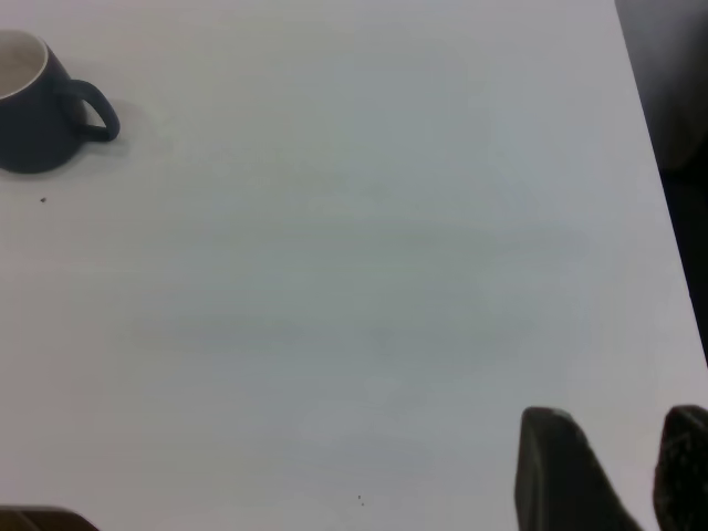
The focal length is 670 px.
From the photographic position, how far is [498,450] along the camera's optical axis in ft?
1.54

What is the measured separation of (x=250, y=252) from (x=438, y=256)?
0.499ft

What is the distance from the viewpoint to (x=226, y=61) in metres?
0.65

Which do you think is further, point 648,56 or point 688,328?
point 648,56

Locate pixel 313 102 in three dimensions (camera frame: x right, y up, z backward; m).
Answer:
(-0.032, 0.156, -0.621)

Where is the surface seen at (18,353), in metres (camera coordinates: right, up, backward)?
(-0.242, -0.060, -0.499)

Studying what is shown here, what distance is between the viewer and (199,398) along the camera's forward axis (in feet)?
1.59

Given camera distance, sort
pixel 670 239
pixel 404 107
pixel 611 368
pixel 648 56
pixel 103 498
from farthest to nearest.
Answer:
pixel 648 56
pixel 404 107
pixel 670 239
pixel 611 368
pixel 103 498

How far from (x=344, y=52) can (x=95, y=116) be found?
0.24 meters

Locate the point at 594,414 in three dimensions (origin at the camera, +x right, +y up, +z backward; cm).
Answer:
(17.5, -10.2, -48.2)

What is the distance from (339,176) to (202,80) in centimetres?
16.8

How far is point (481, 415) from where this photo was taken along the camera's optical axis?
480 mm

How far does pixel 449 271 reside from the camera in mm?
537

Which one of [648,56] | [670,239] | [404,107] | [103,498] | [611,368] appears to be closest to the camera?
[103,498]

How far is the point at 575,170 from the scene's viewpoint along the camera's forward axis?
58.7 centimetres

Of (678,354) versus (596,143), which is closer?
(678,354)

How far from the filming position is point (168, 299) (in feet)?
1.71

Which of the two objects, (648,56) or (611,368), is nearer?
(611,368)

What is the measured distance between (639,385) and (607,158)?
0.683 feet

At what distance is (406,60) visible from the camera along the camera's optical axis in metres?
0.65

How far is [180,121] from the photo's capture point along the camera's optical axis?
0.61 meters

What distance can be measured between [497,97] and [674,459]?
1.798 feet

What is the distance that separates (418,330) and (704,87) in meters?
0.81
